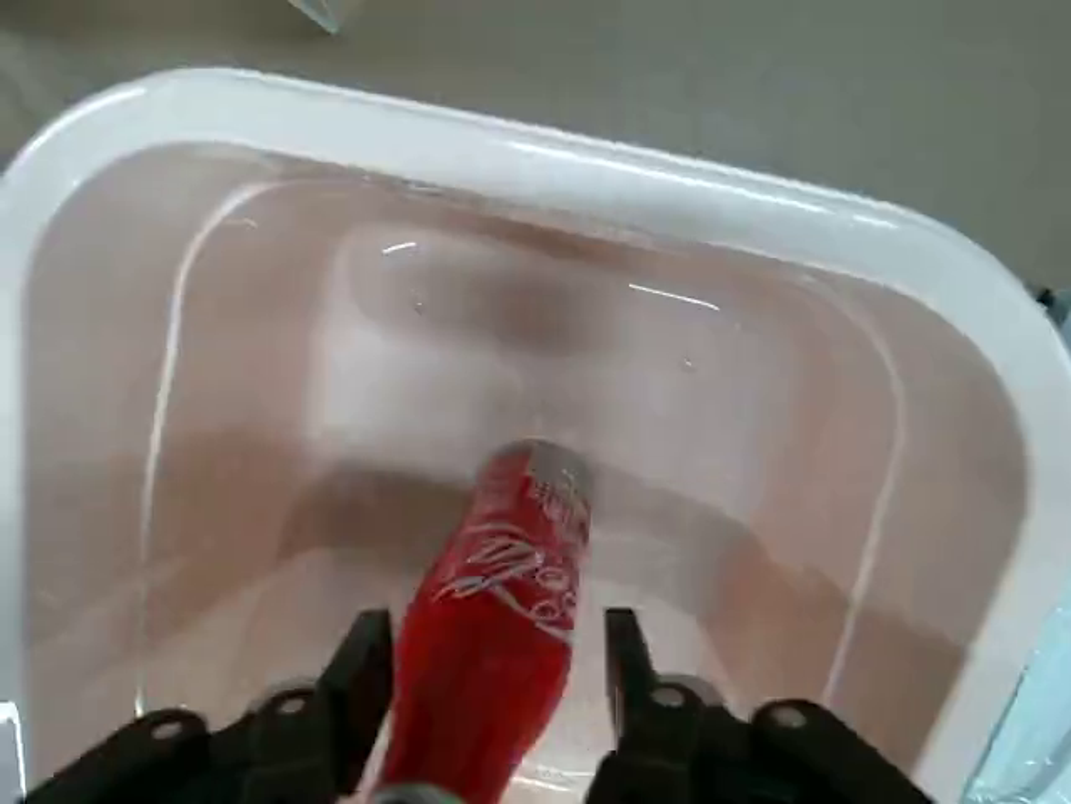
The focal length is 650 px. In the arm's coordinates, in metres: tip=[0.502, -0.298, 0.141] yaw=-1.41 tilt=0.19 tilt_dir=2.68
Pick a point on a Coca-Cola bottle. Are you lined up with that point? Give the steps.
Coca-Cola bottle: at (494, 622)
Where the gripper would land: (515, 585)
Error right in the picture ~ -0.003 m
Error up in the picture ~ -0.002 m
Picture right, in the arm's axes = (cos(yaw), sin(yaw)) = (cos(-1.41), sin(-1.41)) = (0.160, -0.987)
Picture up, in the arm's axes = (-sin(yaw), cos(yaw)) = (0.987, 0.160)
Move = error right * picture right + error up * picture up = -0.003 * (0.160, -0.987) + (-0.002) * (0.987, 0.160) = (-0.002, 0.003) m
Target = tip + move = (0.502, -0.298) + (-0.002, 0.003) = (0.500, -0.295) m
Distance to move = sqrt((-0.002)**2 + 0.003**2) = 0.004 m
Lined up (within 0.02 m)? 0.004 < 0.02, so yes
